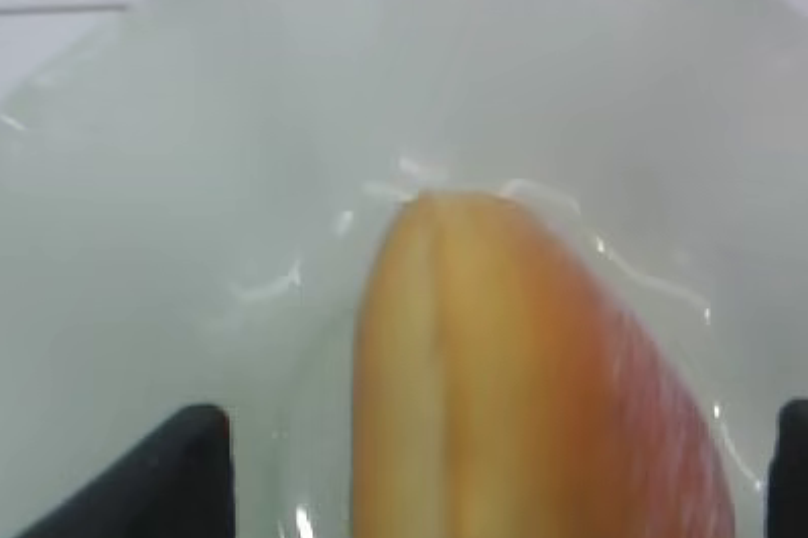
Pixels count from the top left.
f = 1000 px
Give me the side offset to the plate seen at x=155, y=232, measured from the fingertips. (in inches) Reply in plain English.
Seen from the wrist camera, the plate seen at x=155, y=232 is offset from the fingertips by 3.0 in to the left.
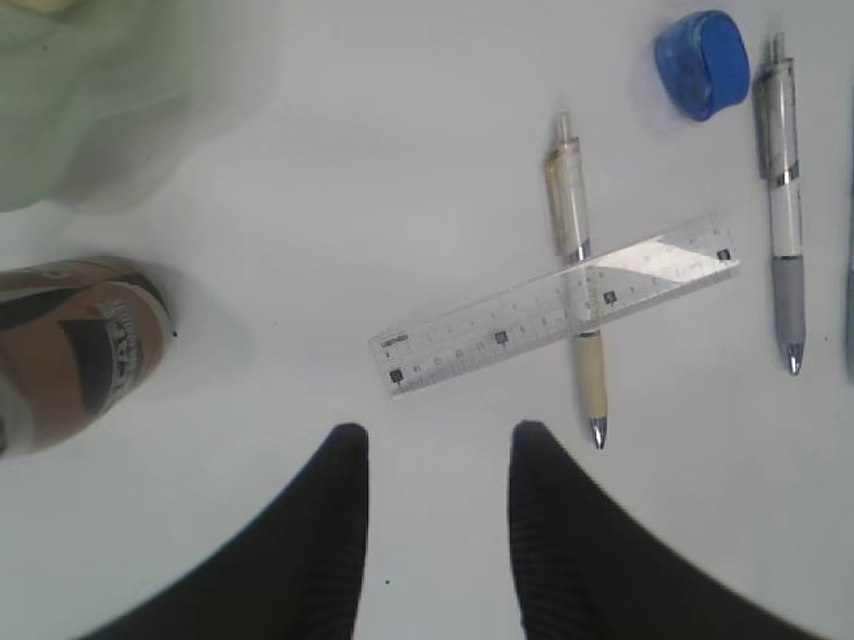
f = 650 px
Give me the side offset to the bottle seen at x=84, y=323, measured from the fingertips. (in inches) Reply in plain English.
Seen from the wrist camera, the bottle seen at x=84, y=323 is offset from the fingertips by 4.3 in to the left.
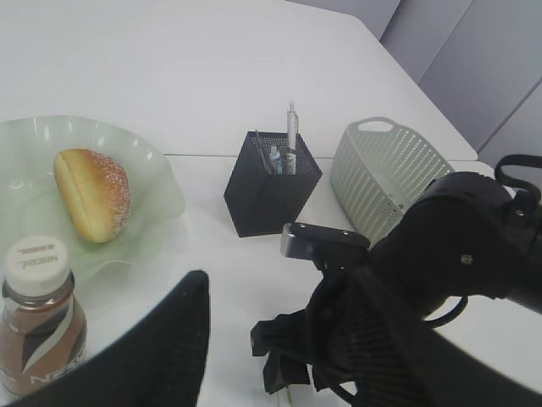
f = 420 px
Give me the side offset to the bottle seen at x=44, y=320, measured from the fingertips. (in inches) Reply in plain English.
Seen from the wrist camera, the bottle seen at x=44, y=320 is offset from the fingertips by 5.4 in to the left.
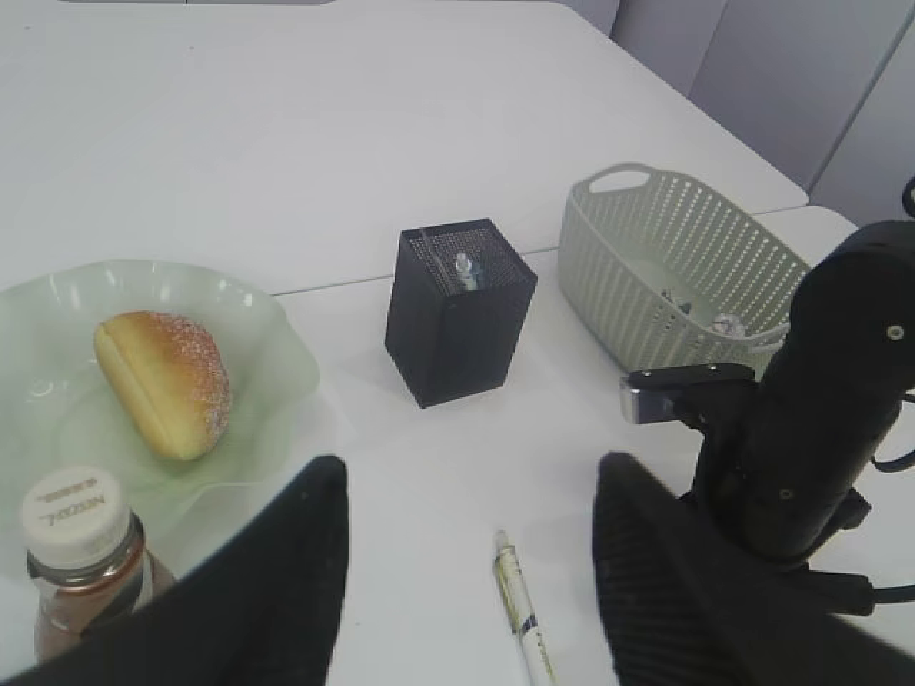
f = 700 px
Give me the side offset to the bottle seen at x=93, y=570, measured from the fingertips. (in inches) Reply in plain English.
Seen from the wrist camera, the bottle seen at x=93, y=570 is offset from the fingertips by 5.0 in to the left.
